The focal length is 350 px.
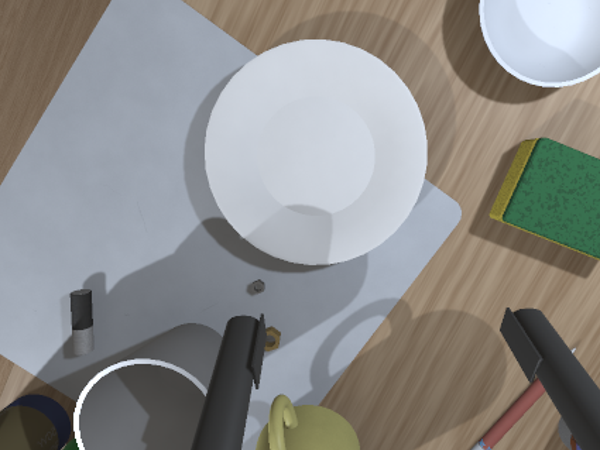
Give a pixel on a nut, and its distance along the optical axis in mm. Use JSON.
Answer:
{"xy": [257, 291], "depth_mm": 289}

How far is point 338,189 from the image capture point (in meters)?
0.27

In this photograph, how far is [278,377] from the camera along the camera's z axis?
304mm

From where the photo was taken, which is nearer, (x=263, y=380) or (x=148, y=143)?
(x=148, y=143)

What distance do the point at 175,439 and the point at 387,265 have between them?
20.2 centimetres

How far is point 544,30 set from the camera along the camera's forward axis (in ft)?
0.81

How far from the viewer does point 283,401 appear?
26.2cm

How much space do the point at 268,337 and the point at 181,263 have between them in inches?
3.71

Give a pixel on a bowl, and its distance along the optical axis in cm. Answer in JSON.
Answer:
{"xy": [558, 17], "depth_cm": 24.6}

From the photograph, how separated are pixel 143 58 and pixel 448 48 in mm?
229

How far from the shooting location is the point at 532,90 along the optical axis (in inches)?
10.16

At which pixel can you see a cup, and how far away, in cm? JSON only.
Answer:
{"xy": [148, 402], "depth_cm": 28.2}

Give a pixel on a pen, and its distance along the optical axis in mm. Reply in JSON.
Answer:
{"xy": [508, 419], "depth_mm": 290}

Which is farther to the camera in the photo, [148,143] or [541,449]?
[541,449]

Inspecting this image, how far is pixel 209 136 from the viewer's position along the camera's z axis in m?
0.26

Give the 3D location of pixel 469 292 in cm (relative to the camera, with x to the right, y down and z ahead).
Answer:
(13.8, 5.5, 28.4)

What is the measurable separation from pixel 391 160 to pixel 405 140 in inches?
0.69

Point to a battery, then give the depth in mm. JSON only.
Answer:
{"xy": [82, 322], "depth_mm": 291}

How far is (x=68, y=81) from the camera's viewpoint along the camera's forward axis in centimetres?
27.6

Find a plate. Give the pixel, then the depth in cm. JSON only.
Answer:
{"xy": [315, 151], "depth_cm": 27.0}

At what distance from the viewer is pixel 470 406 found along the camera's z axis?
299 millimetres

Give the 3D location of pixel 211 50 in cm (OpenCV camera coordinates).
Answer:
(-6.6, -13.2, 26.6)
